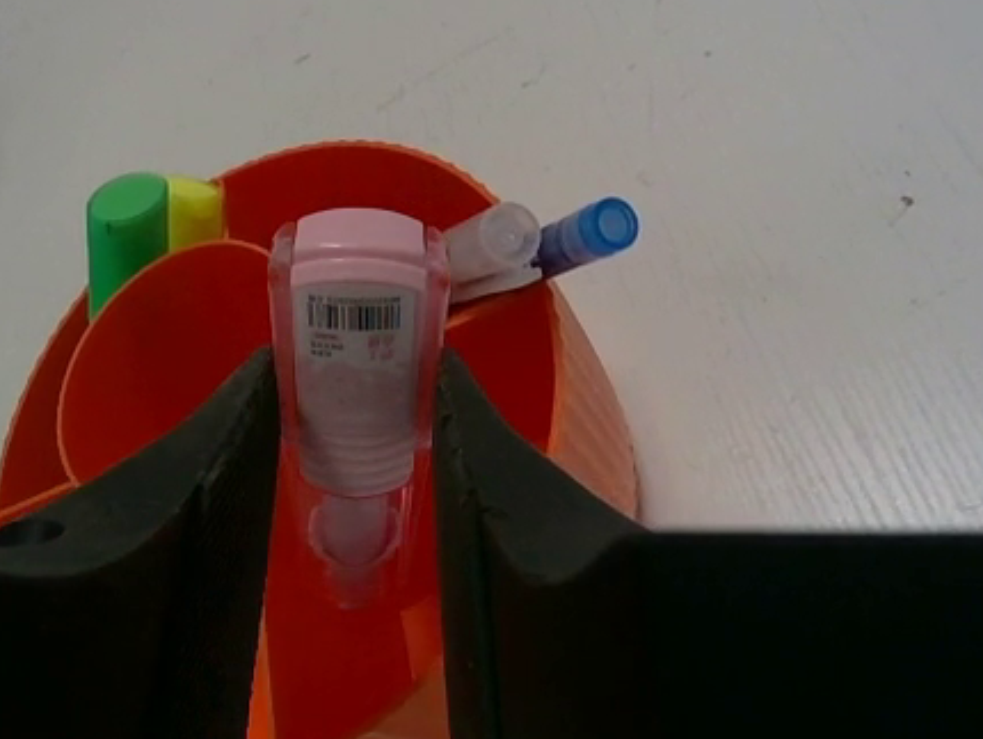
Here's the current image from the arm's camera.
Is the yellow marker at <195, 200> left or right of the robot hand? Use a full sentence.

From the hand's current position, the yellow marker at <195, 200> is to the left.

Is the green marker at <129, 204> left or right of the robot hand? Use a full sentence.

From the hand's current position, the green marker at <129, 204> is to the left.

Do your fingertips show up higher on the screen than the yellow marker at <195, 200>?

No.

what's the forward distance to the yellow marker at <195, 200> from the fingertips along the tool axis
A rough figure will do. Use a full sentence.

Along the tool axis, the yellow marker at <195, 200> sits beyond the tool tip by 7 cm.

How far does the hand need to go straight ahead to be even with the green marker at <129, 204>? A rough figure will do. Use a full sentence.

The fingertips would come level with the green marker at <129, 204> after a forward move of 6 cm.

